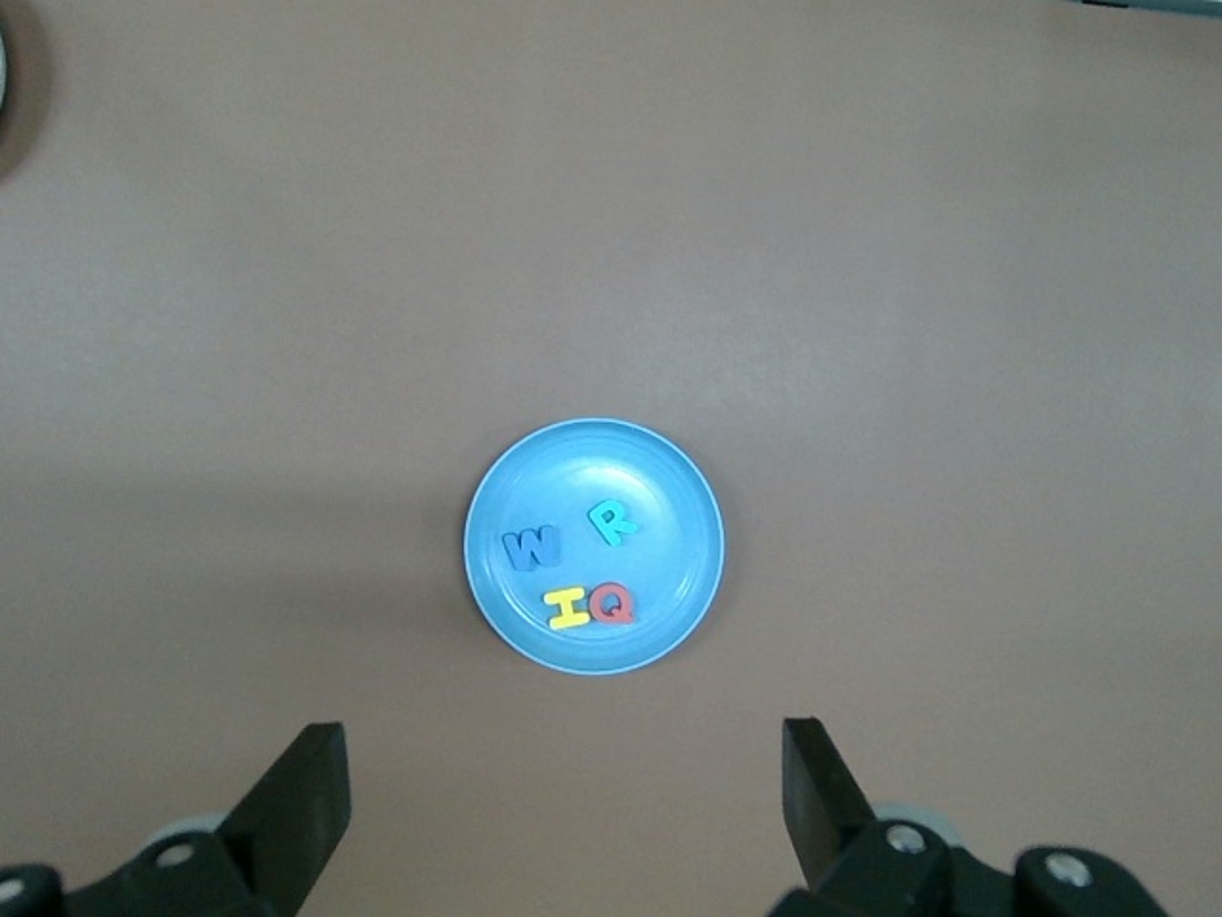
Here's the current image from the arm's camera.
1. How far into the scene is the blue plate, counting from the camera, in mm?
~582 millimetres
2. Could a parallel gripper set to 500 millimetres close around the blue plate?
Yes
